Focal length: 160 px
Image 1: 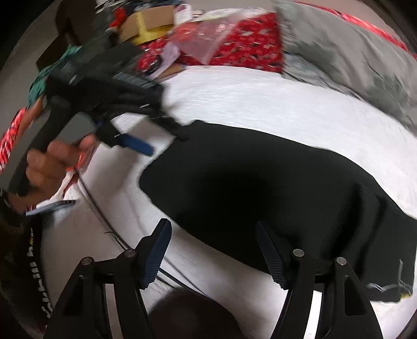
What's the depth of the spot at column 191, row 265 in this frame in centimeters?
The spot at column 191, row 265 is at a depth of 15.0 centimeters.

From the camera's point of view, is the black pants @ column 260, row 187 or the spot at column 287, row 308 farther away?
In terms of distance to the camera, between the spot at column 287, row 308 and the black pants @ column 260, row 187 the larger belongs to the black pants @ column 260, row 187.

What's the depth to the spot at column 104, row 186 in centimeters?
Measured from the camera, the spot at column 104, row 186 is 24.6 centimeters away.

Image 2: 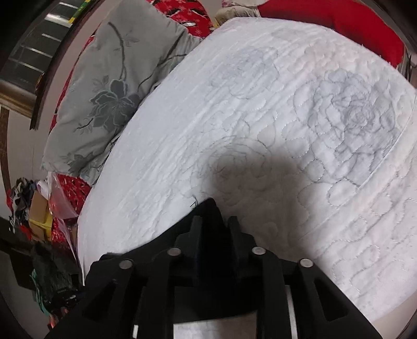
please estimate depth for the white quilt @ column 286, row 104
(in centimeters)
The depth of the white quilt @ column 286, row 104 is 12.6 centimeters.

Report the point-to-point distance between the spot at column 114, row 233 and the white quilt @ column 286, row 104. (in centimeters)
distance from the spot at column 114, row 233 to the white quilt @ column 286, row 104 is roughly 33.9 centimeters

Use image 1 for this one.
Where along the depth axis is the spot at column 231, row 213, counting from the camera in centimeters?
Seen from the camera, the spot at column 231, row 213 lies at a depth of 16.8 centimeters.

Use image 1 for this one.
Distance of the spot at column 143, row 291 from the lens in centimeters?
Looking through the camera, the spot at column 143, row 291 is about 14.1 centimeters away.

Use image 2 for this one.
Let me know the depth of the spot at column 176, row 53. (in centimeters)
The spot at column 176, row 53 has a depth from the camera of 31.8 centimeters.

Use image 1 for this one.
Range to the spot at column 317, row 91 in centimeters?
Measured from the camera, the spot at column 317, row 91 is 29.3 centimeters away.

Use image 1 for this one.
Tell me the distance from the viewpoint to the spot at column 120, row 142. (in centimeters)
The distance between the lens and the spot at column 120, row 142 is 23.4 centimeters.

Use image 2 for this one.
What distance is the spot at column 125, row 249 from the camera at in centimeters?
Looking through the camera, the spot at column 125, row 249 is about 22.1 centimeters away.

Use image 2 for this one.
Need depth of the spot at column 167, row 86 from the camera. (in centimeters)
The picture puts the spot at column 167, row 86 at a depth of 30.2 centimeters.

